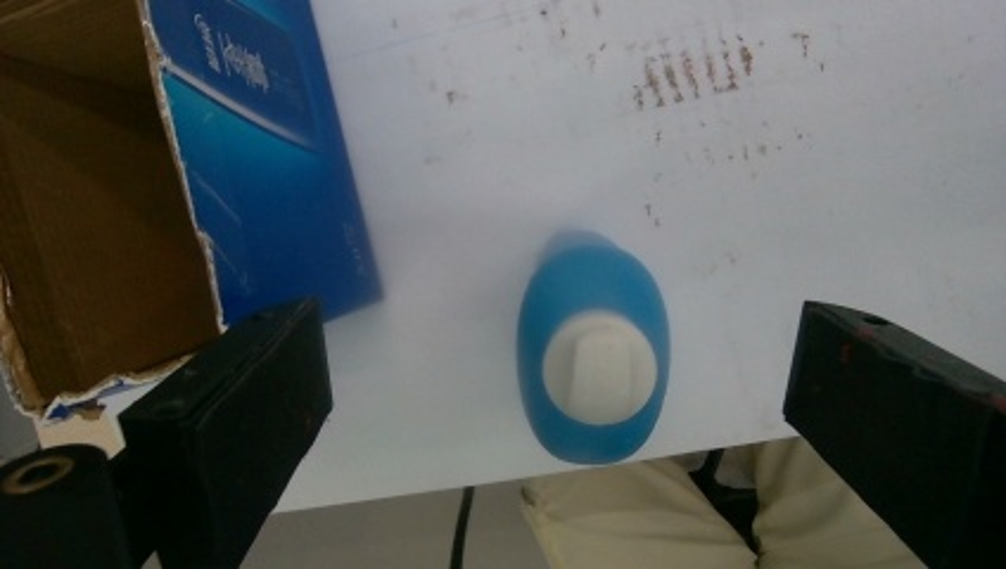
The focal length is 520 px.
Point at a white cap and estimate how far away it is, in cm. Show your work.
Location: (599, 371)
Opposite edges: (544, 367), (656, 367)
Span in the image = 656 − 544 = 112 px
Physical span ≈ 3.1 cm
Distance from the camera = focal length × physical span ÷ span in the image = 520 × 3.1 ÷ 112 = 14.4 cm
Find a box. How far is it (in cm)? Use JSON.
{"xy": [148, 252], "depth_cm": 27.2}
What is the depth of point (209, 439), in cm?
6.2
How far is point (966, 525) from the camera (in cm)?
6.4
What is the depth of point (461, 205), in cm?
33.1
